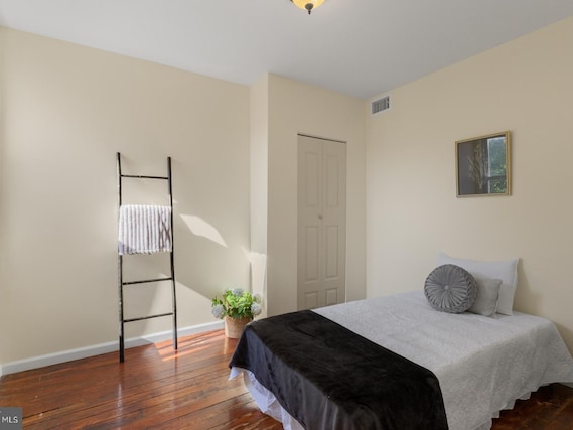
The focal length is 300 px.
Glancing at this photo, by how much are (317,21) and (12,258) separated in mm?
2952

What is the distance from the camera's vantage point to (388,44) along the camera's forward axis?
8.40 feet

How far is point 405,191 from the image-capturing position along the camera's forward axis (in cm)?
334

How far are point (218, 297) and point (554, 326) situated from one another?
2.79 meters

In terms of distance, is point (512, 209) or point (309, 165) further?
point (309, 165)

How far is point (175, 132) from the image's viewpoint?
2.93 metres

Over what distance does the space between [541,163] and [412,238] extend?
4.10 feet

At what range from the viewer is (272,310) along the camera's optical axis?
3079 mm

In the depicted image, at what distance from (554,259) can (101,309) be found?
3.65 metres

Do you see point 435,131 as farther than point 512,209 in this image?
Yes

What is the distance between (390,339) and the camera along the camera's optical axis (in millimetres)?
1855

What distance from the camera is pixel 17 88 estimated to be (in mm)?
2262

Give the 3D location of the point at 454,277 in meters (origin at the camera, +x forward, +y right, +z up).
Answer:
(2.42, 1.32, -0.49)

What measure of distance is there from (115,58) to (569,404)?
14.2ft

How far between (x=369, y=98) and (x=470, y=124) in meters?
1.29

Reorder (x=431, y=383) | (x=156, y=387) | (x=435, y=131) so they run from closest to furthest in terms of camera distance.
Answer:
(x=431, y=383)
(x=156, y=387)
(x=435, y=131)

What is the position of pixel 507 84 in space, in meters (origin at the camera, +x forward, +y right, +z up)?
(2.56, 1.82, 1.08)

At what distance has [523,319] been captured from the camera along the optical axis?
2239mm

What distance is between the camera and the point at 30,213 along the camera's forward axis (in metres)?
2.31

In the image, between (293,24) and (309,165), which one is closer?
(293,24)

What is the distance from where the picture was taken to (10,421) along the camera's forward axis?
1635 mm

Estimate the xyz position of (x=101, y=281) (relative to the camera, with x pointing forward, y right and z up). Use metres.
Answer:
(2.57, -1.63, -0.58)

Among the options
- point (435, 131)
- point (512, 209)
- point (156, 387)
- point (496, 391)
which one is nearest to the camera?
point (496, 391)
